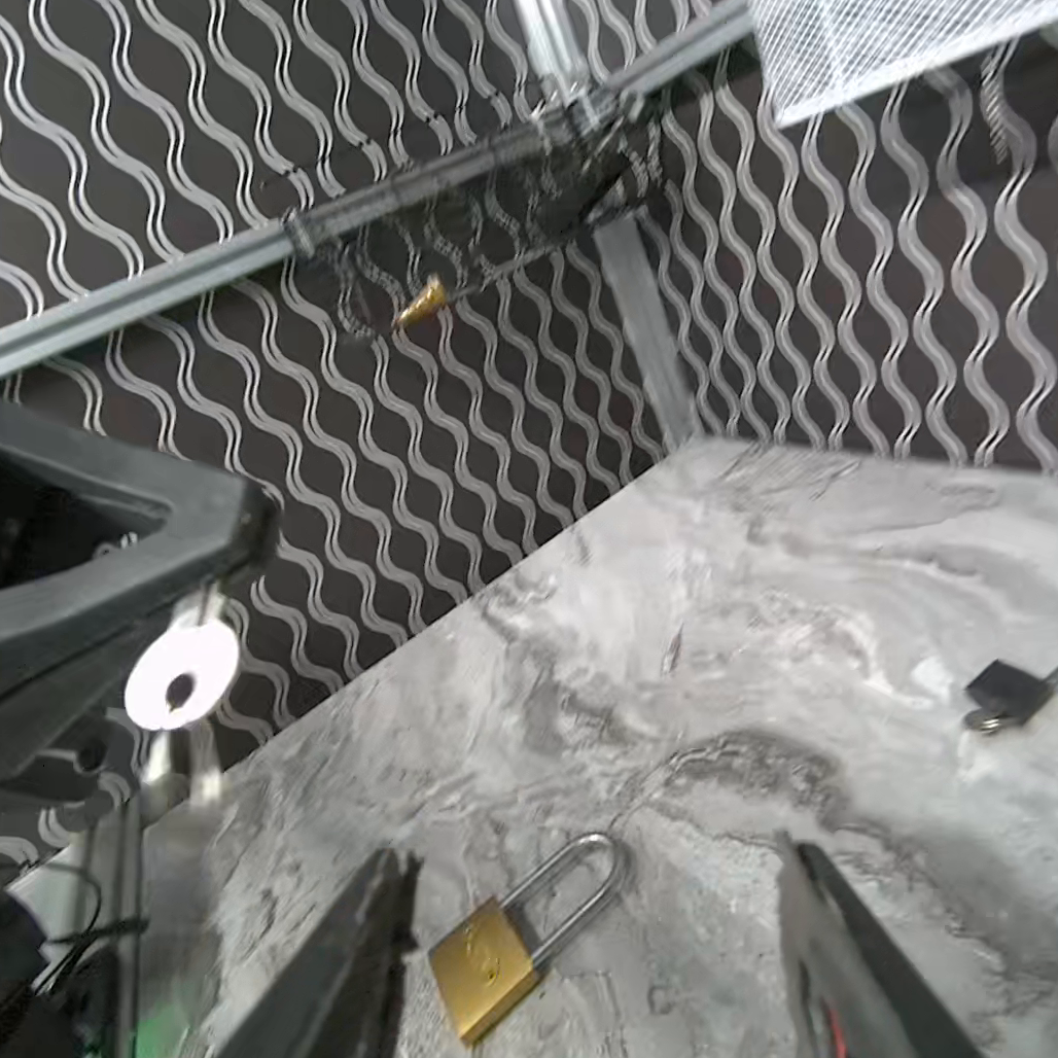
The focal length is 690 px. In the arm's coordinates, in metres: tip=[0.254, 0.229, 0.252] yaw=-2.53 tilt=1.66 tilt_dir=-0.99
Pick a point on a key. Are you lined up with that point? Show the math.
Key: pixel (181, 682)
Spot straight below the gripper: below the image
Offset right in the image ≈ -0.063 m
Offset up in the image ≈ 0.033 m
Image right, in the arm's axes = (cos(yaw), sin(yaw)) = (cos(-2.53), sin(-2.53)) = (-0.819, -0.574)
Image up, in the arm's axes = (-sin(yaw), cos(yaw)) = (0.574, -0.819)
Move = offset right * image right + offset up * image up = -0.063 * (-0.819, -0.574) + 0.033 * (0.574, -0.819) = (0.071, 0.009) m
New position = tip + move = (0.254, 0.229) + (0.071, 0.009) = (0.325, 0.238) m
Distance to move = sqrt(0.071^2 + 0.009^2) = 0.072 m
Lined up (within 0.02 m)? 0.072 >= 0.02, so no
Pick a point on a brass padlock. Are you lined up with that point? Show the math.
Brass padlock: pixel (487, 965)
Spot straight below the gripper: below the image
Offset right in the image ≈ -0.139 m
Offset up in the image ≈ 0.179 m
Image right, in the arm's axes = (cos(yaw), sin(yaw)) = (cos(-2.53), sin(-2.53)) = (-0.819, -0.574)
Image up, in the arm's axes = (-sin(yaw), cos(yaw)) = (0.574, -0.819)
Move = offset right * image right + offset up * image up = -0.139 * (-0.819, -0.574) + 0.179 * (0.574, -0.819) = (0.217, -0.067) m
New position = tip + move = (0.254, 0.229) + (0.217, -0.067) = (0.471, 0.162) m
Distance to move = sqrt(0.217^2 + (-0.067)^2) = 0.227 m
Lined up (within 0.02 m)? 0.227 >= 0.02, so no
